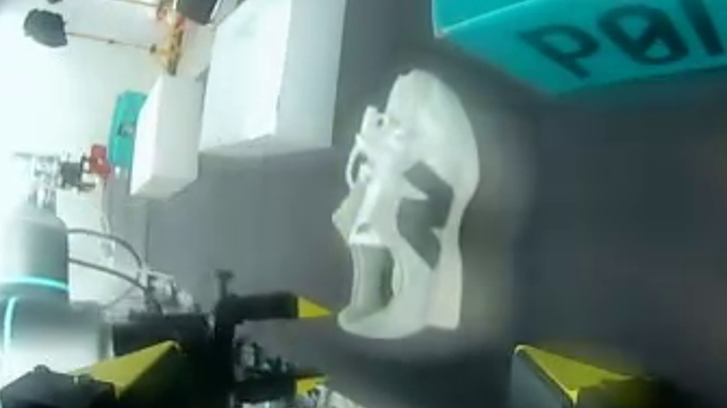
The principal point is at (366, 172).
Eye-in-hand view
1. What translation vector, in cm, points from the camera to the shoe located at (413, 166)? Axes: x right, y down, z forward.
(6.1, -1.9, 45.9)
